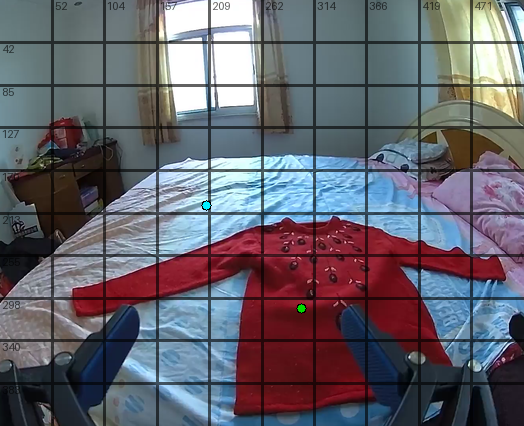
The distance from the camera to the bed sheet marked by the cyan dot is 0.8 m.
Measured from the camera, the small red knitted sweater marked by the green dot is 0.4 m away.
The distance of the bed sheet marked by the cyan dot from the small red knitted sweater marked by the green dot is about 0.6 m.
